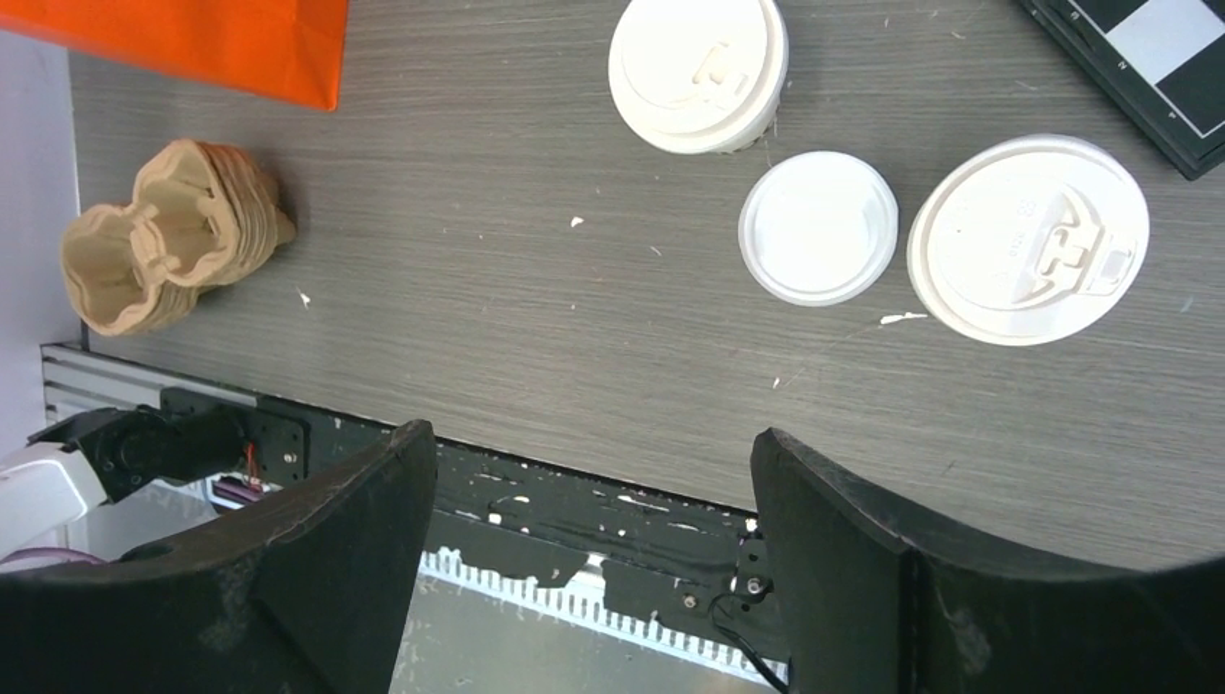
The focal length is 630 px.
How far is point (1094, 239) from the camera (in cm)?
25.4
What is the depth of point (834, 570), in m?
0.09
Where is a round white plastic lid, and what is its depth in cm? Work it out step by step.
Location: (699, 49)
Endpoints: (608, 77), (783, 77)
Size in the image = 783 - 608 = 175 px
Actual size: about 8.8 cm
Distance from the camera = focal length * actual size / size in the image = 630 * 8.8 / 175 = 31.7 cm
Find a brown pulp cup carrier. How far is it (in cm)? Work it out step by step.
Location: (150, 252)
Endpoints: (133, 193), (209, 288)
Size in the image = sqrt((209 - 133)^2 + (288 - 193)^2) = 122 px
Actual size: about 10.1 cm
Distance from the camera = focal length * actual size / size in the image = 630 * 10.1 / 122 = 52.2 cm
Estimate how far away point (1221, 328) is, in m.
0.34
